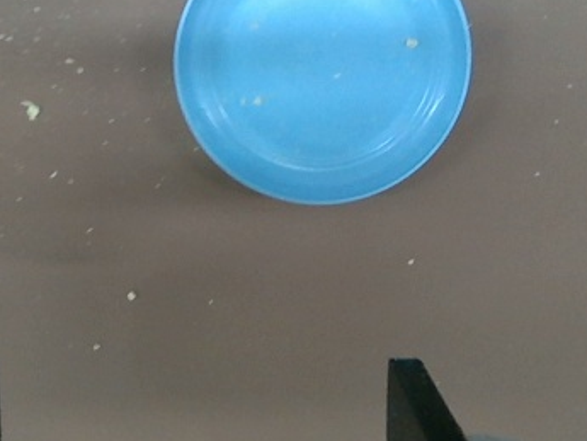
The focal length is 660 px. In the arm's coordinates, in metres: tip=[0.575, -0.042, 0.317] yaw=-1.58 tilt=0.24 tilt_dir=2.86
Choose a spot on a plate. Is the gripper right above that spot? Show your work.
Plate: pixel (324, 55)
Spot straight below the gripper: (251, 68)
Gap right in the image ≈ 0.051 m
Gap up in the image ≈ 0.008 m
Image right, in the arm's axes = (cos(yaw), sin(yaw)) = (cos(-1.58), sin(-1.58)) = (-0.009, -1.000)
Image up, in the arm's axes = (-sin(yaw), cos(yaw)) = (1.000, -0.009)
Move = gap right × image right + gap up × image up = 0.051 × (-0.009, -1.000) + 0.008 × (1.000, -0.009) = (0.008, -0.051) m
Target = tip + move = (0.575, -0.042) + (0.008, -0.051) = (0.583, -0.093) m
Distance to move = √(0.008² + (-0.051)²) = 0.052 m
Lined up (within 0.02 m)? 0.052 ≥ 0.02, so no
